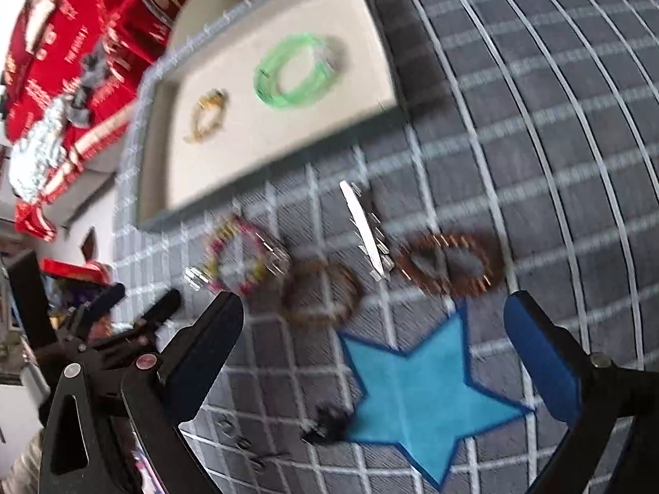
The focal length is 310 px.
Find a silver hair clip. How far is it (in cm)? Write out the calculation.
Location: (368, 225)
Edge pixels: (353, 184), (385, 278)
Apparent span = √((385 - 353)² + (278 - 184)²) = 99 px
Physical span ≈ 6.7 cm
Depth = focal length × physical span / apparent span = 310 × 6.7 / 99 = 21.0 cm
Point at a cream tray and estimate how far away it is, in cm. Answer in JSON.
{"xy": [261, 140], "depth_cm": 25.0}
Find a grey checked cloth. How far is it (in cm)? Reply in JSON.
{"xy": [581, 127], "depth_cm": 16.5}
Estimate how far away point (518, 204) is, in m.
0.172
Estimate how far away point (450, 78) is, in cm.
20.5
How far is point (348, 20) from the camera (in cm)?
25.0
